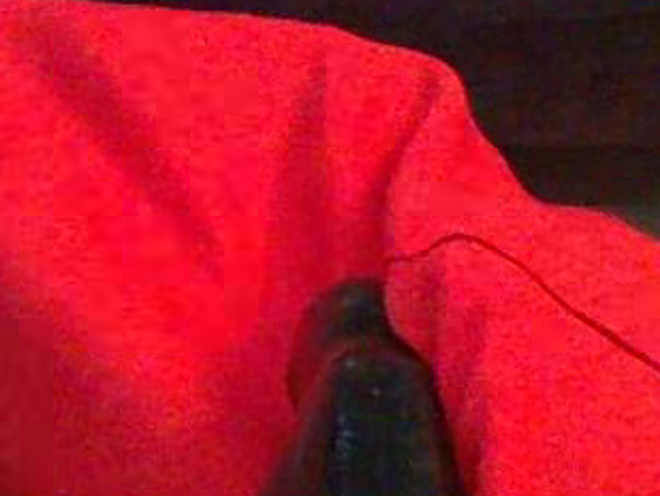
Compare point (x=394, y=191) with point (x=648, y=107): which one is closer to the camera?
point (x=394, y=191)
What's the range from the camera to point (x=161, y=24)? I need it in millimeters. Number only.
144
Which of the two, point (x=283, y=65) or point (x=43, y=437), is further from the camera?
point (x=283, y=65)
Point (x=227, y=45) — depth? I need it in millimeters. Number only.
140
